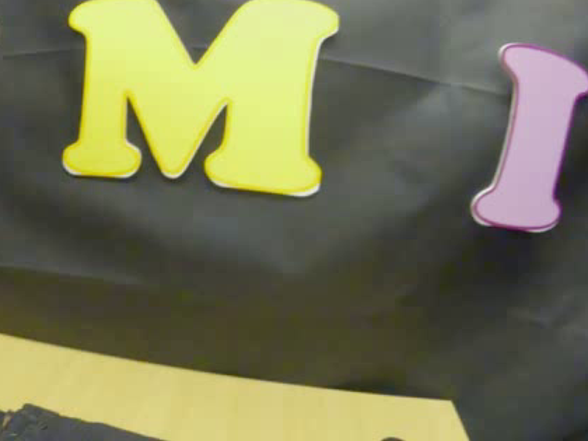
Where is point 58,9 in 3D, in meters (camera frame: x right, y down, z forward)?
(-0.297, -0.360, 0.508)

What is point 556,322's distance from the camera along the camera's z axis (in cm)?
63.5

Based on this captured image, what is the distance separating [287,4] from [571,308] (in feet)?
2.12

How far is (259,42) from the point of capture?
0.53 m

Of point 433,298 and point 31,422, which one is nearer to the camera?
point 31,422

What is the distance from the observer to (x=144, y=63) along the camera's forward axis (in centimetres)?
53.3

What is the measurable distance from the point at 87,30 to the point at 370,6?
36.8 cm

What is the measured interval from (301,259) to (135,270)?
0.23m

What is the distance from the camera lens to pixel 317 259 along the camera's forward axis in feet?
1.96

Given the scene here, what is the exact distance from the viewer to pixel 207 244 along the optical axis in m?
0.59

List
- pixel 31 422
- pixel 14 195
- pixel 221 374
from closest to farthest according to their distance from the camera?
pixel 31 422
pixel 14 195
pixel 221 374

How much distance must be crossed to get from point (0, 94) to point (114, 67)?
0.18m

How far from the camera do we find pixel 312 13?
1.712 ft

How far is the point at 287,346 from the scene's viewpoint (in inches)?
26.17

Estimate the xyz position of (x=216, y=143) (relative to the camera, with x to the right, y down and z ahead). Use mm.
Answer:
(-94, -112, 560)

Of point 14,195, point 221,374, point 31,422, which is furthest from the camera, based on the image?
point 221,374

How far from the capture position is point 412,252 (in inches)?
23.69

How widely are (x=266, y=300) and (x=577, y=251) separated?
0.50 m

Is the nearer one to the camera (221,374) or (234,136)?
(234,136)

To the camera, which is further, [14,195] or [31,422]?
[14,195]

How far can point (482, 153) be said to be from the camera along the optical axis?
22.12 inches

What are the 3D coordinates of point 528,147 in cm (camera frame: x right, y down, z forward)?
(32.8, -12.9, 55.9)

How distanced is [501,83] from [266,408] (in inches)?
24.95
